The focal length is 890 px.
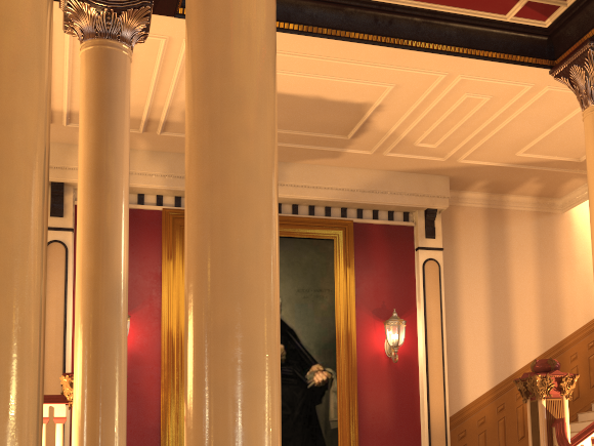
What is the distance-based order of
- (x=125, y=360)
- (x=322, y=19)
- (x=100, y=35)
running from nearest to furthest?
(x=125, y=360)
(x=100, y=35)
(x=322, y=19)

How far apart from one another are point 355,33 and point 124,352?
11.1 feet

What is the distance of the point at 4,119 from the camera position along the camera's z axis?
92.9 inches

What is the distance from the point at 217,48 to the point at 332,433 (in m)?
8.62

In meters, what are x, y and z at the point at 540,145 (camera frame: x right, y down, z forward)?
(3.09, -1.00, 11.34)

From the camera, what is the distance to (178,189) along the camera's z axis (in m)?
11.5

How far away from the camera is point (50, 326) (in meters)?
10.8

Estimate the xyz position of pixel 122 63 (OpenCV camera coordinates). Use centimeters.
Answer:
(-125, -112, 683)

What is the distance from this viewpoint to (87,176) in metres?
6.53

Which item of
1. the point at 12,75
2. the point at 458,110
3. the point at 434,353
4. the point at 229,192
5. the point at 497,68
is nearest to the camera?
the point at 12,75

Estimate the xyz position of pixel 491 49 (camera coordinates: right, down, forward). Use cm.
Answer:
(174, -155, 818)

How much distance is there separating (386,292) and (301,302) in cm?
122

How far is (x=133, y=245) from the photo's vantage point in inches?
452

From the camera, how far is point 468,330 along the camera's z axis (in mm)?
12564

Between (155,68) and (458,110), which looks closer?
(155,68)

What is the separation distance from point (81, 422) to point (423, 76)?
5.23m

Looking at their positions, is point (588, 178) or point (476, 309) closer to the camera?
point (588, 178)

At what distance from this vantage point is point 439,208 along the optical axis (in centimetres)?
1232

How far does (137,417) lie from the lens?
35.7 ft

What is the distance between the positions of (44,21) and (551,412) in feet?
22.8

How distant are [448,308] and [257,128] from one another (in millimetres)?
9573

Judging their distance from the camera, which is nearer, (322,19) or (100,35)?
(100,35)

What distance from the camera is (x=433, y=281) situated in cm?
1225
